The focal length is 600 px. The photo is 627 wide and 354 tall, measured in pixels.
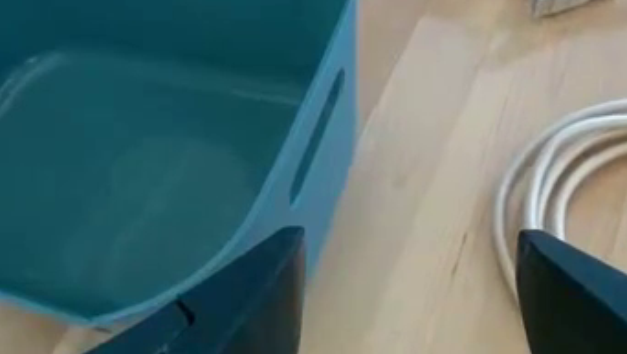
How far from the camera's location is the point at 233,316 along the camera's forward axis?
7.2cm

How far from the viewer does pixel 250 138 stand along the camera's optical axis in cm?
34.1

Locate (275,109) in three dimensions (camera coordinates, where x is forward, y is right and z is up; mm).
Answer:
(349, -21, 40)

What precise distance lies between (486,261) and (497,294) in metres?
0.02

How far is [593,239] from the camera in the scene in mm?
275

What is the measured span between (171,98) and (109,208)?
77 millimetres

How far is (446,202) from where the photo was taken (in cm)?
29.9

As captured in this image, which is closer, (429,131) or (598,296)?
(598,296)

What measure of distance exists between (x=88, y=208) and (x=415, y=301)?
187 mm

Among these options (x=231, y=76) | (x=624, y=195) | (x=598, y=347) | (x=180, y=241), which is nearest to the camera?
(x=598, y=347)

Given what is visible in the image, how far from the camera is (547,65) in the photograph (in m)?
0.33

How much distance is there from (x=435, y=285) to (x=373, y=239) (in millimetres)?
39

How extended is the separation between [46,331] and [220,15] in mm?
185

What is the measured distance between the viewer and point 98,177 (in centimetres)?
34.9

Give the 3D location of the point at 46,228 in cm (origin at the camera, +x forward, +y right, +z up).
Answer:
(33.8, -14.6, -2.8)

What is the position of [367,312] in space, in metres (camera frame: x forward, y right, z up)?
(0.281, 0.026, -0.063)

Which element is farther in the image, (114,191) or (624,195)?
(114,191)

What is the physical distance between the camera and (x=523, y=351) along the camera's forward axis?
0.26m

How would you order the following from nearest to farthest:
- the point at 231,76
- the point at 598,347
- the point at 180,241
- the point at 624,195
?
the point at 598,347, the point at 624,195, the point at 180,241, the point at 231,76

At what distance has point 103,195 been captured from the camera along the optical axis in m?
0.34

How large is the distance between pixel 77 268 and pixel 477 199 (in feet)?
0.69

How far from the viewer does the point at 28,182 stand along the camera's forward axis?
1.170 ft
